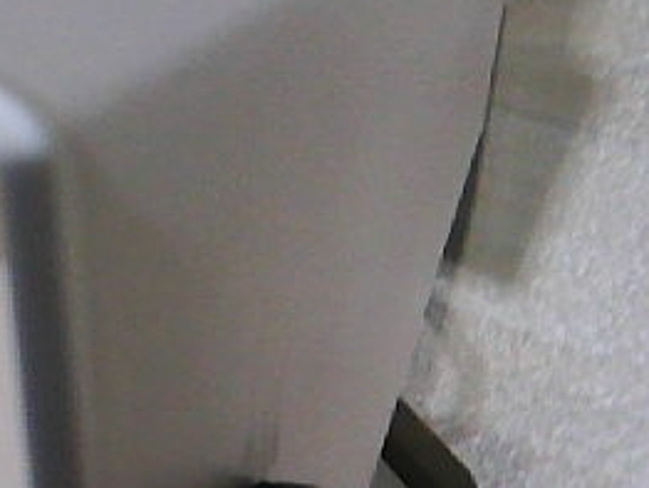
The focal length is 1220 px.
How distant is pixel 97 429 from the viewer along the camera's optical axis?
82mm

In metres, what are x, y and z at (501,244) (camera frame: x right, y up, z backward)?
(0.105, 0.000, -0.753)

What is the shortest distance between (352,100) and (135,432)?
0.076 m

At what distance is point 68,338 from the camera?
7.7cm

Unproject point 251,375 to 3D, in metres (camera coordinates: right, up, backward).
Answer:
(-0.007, -0.013, -0.122)

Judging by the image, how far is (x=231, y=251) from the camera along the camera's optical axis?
4.24 inches

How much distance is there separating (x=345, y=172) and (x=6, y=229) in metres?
0.089

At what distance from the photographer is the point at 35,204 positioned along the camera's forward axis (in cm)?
7.1

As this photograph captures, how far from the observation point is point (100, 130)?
0.077 meters

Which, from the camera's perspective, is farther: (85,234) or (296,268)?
(296,268)

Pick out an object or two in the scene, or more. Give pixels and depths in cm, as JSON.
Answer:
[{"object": "rim wall", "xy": [177, 335], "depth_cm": 9.6}]

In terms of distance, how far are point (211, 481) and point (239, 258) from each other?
2.1 cm

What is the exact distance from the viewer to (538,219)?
2.445 ft

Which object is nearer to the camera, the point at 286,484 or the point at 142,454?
the point at 142,454

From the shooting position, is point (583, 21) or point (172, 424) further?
point (583, 21)

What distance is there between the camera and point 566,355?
2.489 feet

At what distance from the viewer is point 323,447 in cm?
17.7
